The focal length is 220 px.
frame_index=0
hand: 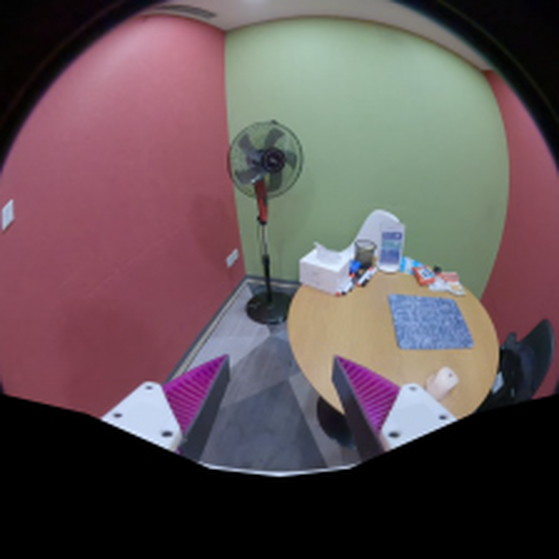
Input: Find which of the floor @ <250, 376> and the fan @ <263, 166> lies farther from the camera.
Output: That's the floor.
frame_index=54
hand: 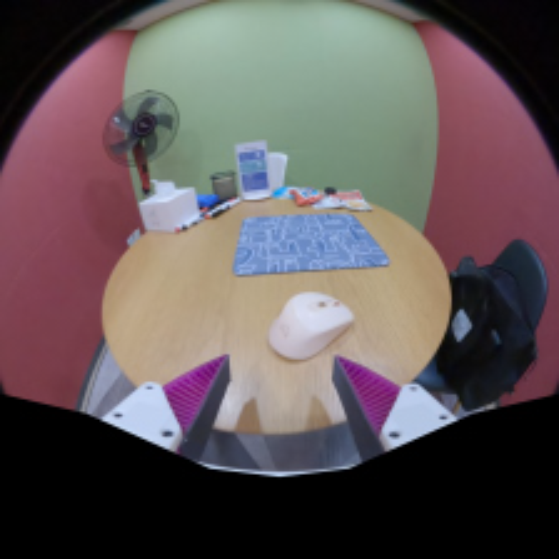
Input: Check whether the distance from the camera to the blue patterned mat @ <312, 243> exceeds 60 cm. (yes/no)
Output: No
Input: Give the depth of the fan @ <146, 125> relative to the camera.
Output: It's roughly 69.9 cm from the lens.
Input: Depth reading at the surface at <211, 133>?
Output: 115.7 cm.
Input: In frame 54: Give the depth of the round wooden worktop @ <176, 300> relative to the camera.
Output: Somewhere near 33.3 cm.
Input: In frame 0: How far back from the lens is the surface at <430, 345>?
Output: It's roughly 49.5 cm from the lens.
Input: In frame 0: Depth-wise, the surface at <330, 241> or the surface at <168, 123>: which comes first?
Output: That's the surface at <168, 123>.
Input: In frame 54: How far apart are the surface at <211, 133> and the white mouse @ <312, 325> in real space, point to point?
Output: Best guess: 145.6 cm.
